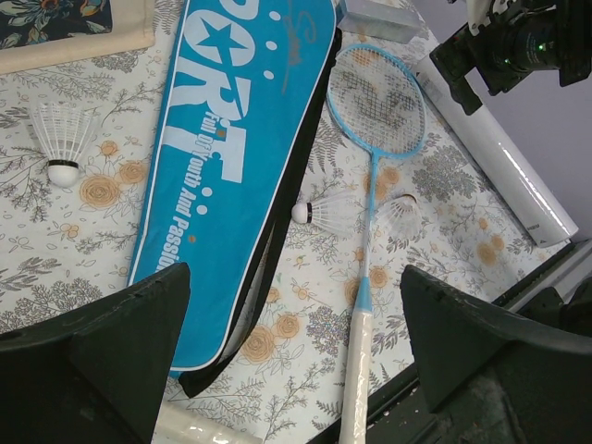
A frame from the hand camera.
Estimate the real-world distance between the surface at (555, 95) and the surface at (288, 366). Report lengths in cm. 70.4 centimeters
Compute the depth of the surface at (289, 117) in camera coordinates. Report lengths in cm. 50.9 centimeters
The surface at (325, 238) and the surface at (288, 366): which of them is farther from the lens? The surface at (325, 238)
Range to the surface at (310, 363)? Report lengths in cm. 40.6 centimeters
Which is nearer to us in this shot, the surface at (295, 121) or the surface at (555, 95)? The surface at (295, 121)
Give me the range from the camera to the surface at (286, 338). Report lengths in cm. 40.6 centimeters
